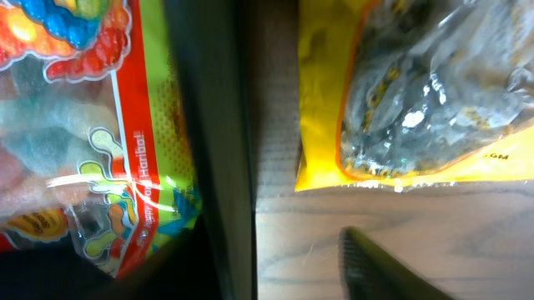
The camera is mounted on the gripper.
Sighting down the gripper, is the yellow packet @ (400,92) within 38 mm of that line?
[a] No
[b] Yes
a
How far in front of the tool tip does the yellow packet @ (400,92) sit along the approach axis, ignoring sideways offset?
13 mm.
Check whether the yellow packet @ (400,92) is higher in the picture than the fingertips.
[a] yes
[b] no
a
